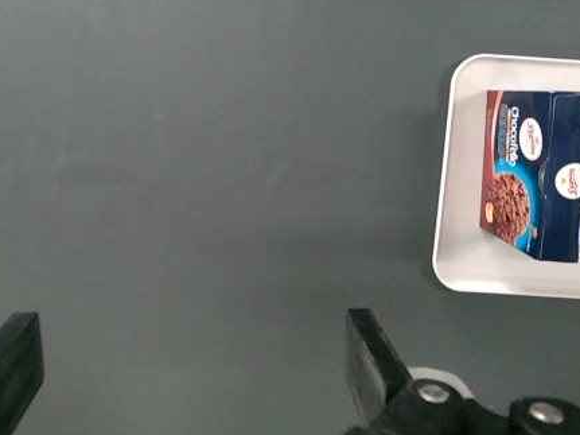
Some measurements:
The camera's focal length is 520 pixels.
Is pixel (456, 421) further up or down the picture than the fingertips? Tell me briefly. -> In the picture, pixel (456, 421) appears further down.
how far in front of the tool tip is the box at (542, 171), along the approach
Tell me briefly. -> 30 centimeters along the approach axis.
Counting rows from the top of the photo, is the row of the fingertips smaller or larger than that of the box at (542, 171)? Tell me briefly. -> The row number is larger for the fingertips.
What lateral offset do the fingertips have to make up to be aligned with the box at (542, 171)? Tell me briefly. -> 30 centimeters right, roughly.
